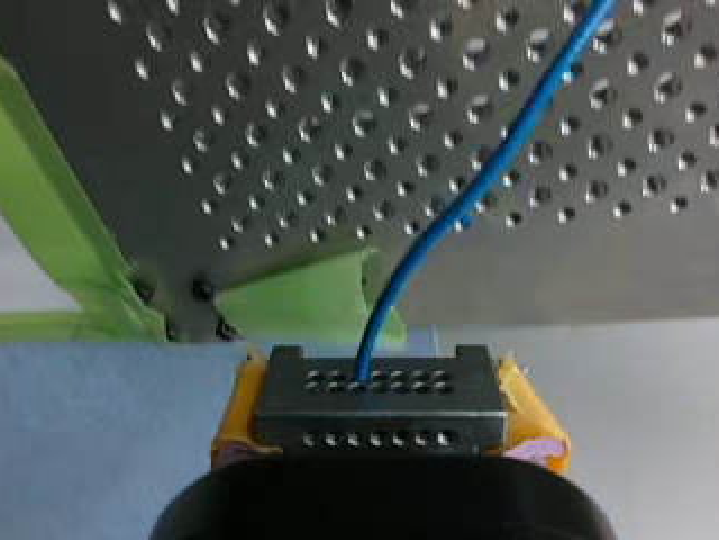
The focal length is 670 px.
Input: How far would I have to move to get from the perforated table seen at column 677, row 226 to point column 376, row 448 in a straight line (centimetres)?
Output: 20.3 cm
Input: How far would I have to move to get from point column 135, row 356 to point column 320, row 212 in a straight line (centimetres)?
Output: 16.8 cm
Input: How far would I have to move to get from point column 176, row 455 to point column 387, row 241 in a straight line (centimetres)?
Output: 24.2 cm
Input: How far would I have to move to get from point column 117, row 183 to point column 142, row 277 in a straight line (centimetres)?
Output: 5.6 cm
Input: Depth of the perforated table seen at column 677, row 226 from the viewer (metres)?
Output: 0.265 m
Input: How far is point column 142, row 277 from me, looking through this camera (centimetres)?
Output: 31.6 cm
